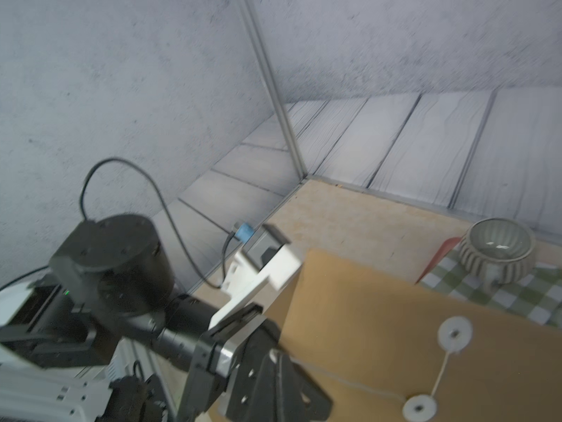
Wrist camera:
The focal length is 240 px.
The distance from the surface at (159,387) to the surface at (326,241) is 495 millimeters.
Of the surface at (551,358) and the surface at (326,241), the one farther from the camera is the surface at (326,241).
The surface at (248,365) and the surface at (551,358) sit about 204 millimeters from each other.
The surface at (159,387) appears at a camera distance of 484 millimeters.
